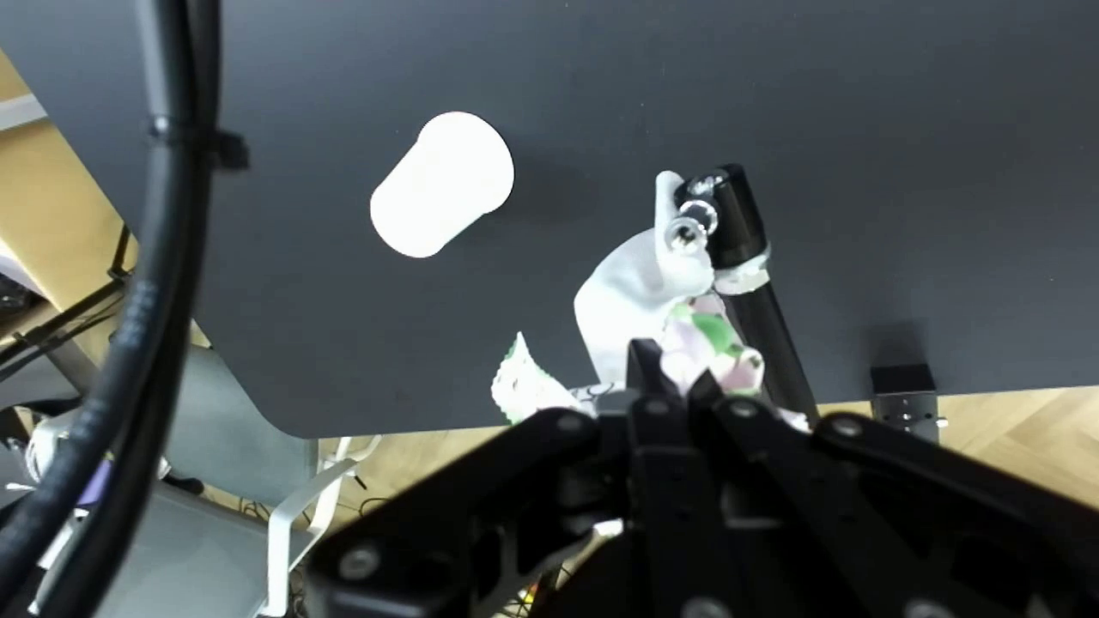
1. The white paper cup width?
Roughly 73 mm.
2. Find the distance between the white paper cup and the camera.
Roughly 472 mm.
